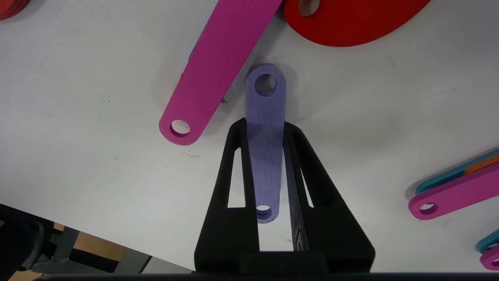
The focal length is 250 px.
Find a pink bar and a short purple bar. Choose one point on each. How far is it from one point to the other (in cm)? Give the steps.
Pink bar: at (218, 66), depth: about 10.2 cm
Short purple bar: at (264, 97), depth: about 11.2 cm
Gap in the image plane: about 2.2 cm
Depth gap = 11.2 - 10.2 = 1.0 cm
Distance = sqrt(gap in the image plane^2 + depth gap^2) = sqrt(2.2^2 + 1.0^2) = 2.4 cm
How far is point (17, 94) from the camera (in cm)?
12.5
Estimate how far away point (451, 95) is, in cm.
11.8
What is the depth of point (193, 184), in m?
0.152
